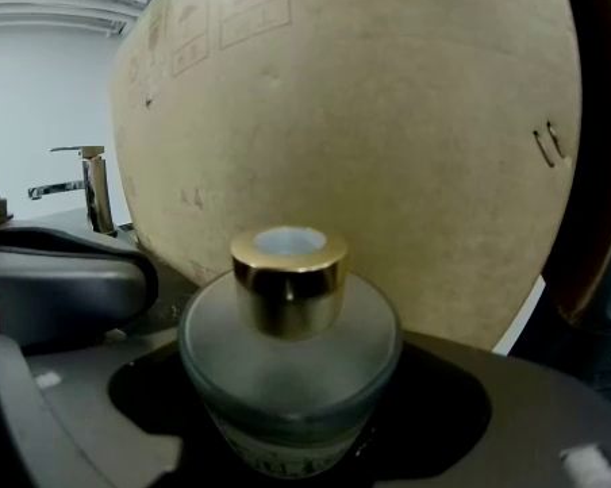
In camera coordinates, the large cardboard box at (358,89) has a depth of 71 mm.
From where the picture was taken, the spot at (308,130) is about 88 mm away.
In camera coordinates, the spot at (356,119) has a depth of 77 mm.
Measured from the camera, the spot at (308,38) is 67 mm away.
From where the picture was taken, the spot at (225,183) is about 128 mm away.
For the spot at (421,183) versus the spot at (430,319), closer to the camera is the spot at (421,183).
